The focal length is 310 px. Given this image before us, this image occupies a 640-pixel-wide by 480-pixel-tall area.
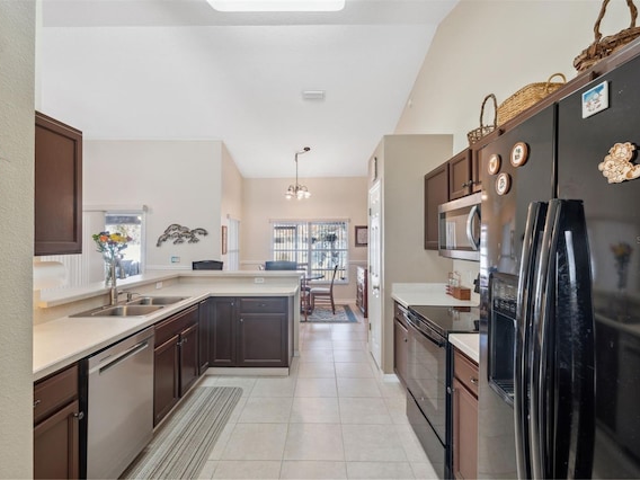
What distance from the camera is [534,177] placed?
35.2 inches

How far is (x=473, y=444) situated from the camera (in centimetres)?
151

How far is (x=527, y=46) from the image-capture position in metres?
2.13

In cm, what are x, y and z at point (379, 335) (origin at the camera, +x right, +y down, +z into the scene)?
(65, 105, 344)

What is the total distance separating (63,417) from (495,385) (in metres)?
1.83

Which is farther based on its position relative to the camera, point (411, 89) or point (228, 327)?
point (411, 89)

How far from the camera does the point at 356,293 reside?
25.0 feet

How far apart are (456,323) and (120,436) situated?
83.2 inches

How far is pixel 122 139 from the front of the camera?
574cm

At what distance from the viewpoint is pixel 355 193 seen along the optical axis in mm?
7917

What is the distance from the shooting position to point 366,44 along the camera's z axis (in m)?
3.74

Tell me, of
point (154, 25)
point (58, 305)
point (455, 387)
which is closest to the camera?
point (455, 387)

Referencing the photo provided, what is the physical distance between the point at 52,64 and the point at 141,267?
10.9 ft

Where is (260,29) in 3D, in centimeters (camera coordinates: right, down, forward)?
(-67, -237, 350)

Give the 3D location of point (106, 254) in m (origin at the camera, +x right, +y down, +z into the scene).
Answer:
(-1.82, 0.12, 2.63)

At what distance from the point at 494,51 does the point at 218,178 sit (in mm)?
4705

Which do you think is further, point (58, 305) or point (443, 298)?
point (443, 298)

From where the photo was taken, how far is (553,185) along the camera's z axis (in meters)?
0.83

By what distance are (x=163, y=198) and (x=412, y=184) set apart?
468cm

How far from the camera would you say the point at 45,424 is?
51.6 inches

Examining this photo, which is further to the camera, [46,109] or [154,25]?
[46,109]

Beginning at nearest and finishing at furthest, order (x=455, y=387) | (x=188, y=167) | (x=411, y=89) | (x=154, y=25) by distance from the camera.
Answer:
(x=455, y=387), (x=154, y=25), (x=411, y=89), (x=188, y=167)

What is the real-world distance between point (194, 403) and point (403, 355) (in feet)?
6.35
